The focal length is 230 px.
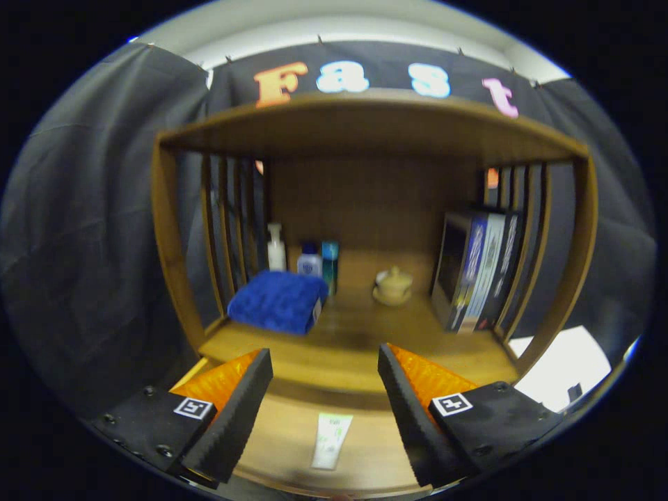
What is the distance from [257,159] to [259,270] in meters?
0.34

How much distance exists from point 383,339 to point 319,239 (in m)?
0.36

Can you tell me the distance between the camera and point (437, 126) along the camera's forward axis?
0.28m

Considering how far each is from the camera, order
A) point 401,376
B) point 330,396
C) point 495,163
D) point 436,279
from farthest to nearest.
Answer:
point 436,279, point 495,163, point 330,396, point 401,376

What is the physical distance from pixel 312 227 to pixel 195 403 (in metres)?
0.60

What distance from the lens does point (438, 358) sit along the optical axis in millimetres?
329

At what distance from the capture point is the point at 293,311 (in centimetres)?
42.0

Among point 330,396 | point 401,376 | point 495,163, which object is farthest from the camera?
point 495,163

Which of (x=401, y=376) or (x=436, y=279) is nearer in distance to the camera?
(x=401, y=376)

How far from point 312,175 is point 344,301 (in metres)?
0.40

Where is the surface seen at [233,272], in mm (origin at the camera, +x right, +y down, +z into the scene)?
(-219, 53, 461)

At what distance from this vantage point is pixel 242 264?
503 mm

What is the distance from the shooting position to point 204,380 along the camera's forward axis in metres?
0.09

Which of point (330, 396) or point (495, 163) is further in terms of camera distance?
point (495, 163)

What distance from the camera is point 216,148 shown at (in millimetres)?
366

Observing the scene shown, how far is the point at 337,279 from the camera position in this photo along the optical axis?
0.61 m

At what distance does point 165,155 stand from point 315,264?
0.44m

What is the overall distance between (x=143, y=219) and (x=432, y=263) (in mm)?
1118

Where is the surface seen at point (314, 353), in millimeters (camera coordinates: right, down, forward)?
(-34, 208, 362)

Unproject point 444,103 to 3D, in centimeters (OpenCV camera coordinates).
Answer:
(13.5, -20.5, 19.3)

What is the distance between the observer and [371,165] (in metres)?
0.56

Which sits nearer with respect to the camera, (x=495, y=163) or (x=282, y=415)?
(x=282, y=415)

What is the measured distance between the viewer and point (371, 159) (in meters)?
0.56
